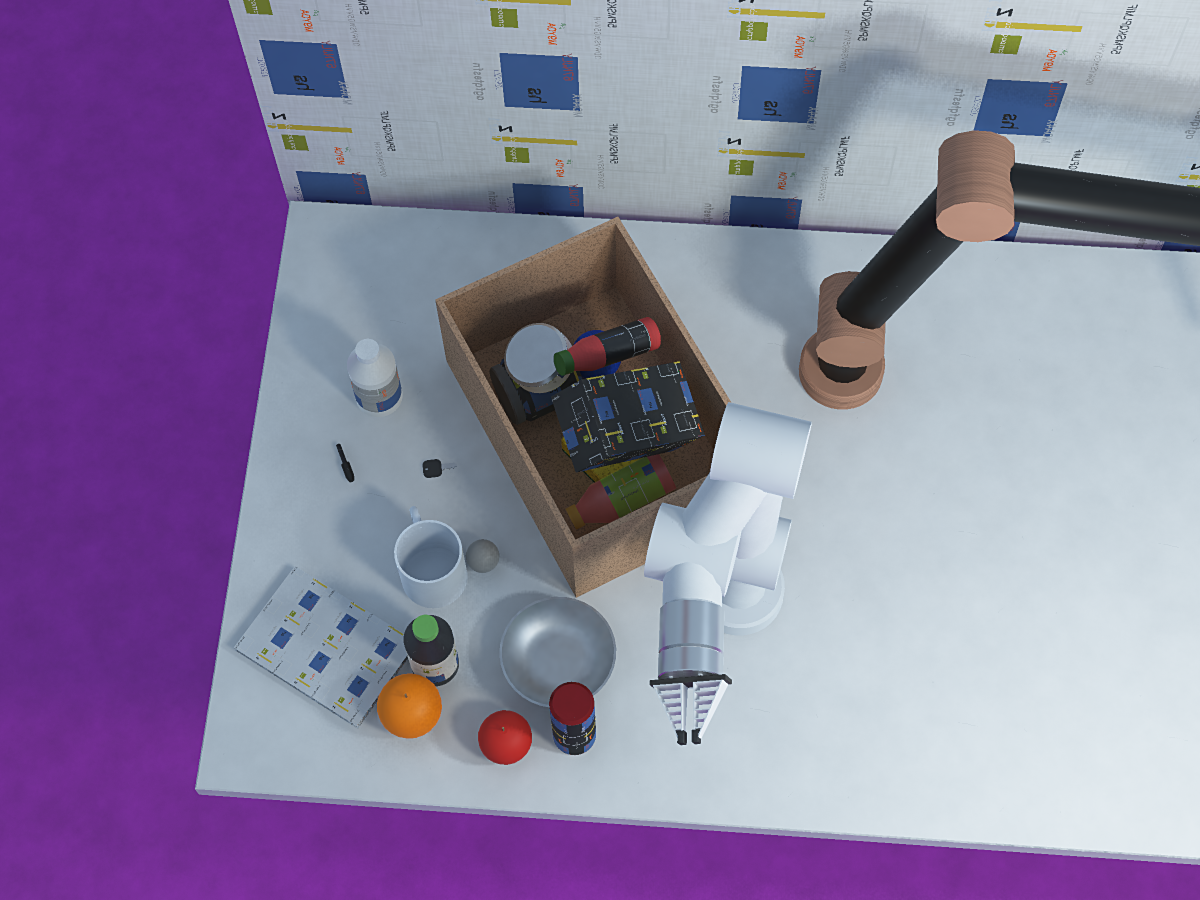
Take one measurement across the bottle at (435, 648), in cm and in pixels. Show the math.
Actual size ≈ 5.7 cm
Edge pixels: (408, 656), (454, 644)
Size in pixels = sqrt((454 - 408)^2 + (656 - 644)^2) = 48 px
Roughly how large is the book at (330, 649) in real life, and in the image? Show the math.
Actual size ≈ 18.5 cm
Edge pixels: (265, 607), (385, 684)
Size in pixels = sqrt((385 - 265)^2 + (684 - 607)^2) = 143 px
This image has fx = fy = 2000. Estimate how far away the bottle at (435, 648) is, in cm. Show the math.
Depth = focal length * actual size / size in pixels = 2000 * 5.7 / 48 = 237.5 cm
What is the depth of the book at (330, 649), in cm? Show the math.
Depth = focal length * actual size / size in pixels = 2000 * 18.5 / 143 = 258.7 cm
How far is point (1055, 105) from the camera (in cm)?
247.3
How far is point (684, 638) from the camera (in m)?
2.191
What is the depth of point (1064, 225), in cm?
223.1
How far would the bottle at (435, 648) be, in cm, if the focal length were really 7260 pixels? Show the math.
Depth = focal length * actual size / size in pixels = 7260 * 5.7 / 48 = 862.1 cm
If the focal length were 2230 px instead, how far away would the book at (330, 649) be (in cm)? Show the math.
Depth = focal length * actual size / size in pixels = 2230 * 18.5 / 143 = 288.5 cm
